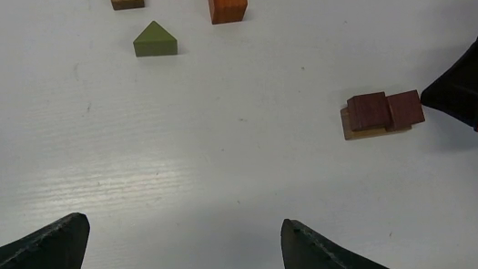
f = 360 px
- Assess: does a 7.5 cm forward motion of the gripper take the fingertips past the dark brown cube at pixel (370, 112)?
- no
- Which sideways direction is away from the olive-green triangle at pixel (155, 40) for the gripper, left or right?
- right
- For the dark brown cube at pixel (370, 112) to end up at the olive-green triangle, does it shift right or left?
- left
